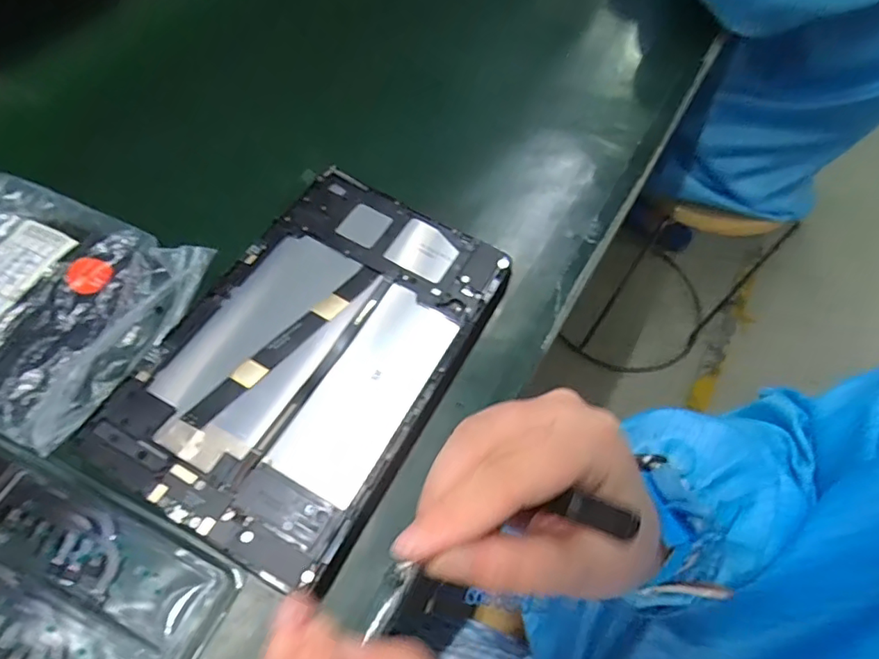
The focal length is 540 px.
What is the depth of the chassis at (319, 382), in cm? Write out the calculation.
Edges: (389, 195), (188, 530)
Physical size ≈ 23.8 cm
Apparent size = √((389 - 188)² + (530 - 195)²) = 391 px
Distance from the camera = focal length · physical size / apparent size = 540 · 23.8 / 391 = 32.9 cm
